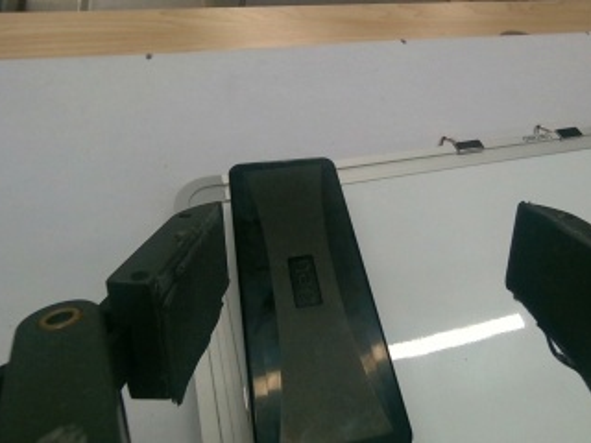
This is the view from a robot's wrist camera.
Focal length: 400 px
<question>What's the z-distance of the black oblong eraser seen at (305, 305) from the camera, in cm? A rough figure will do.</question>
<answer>15 cm</answer>
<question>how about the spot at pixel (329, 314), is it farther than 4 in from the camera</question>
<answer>yes</answer>
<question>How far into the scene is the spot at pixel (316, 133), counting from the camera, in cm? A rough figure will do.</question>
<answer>25 cm</answer>
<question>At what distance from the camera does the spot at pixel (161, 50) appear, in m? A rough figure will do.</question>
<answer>0.30 m</answer>
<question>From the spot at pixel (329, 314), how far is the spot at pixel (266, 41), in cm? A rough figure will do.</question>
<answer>25 cm</answer>
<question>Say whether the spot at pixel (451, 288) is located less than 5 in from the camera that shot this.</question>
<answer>no</answer>
